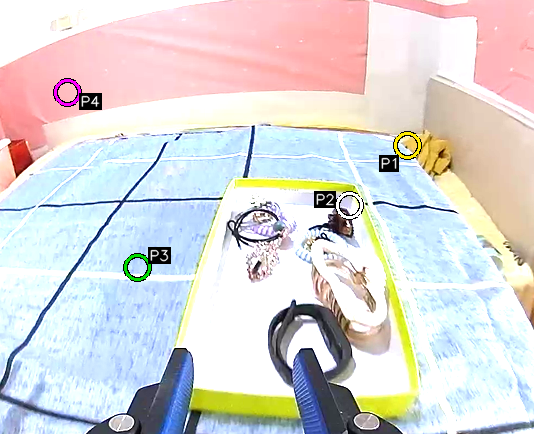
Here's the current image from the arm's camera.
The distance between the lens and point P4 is 59 inches.
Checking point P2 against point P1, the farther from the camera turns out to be point P1.
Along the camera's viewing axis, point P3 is 12 inches out.
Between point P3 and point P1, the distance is 51 inches.
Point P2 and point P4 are 68 inches apart.
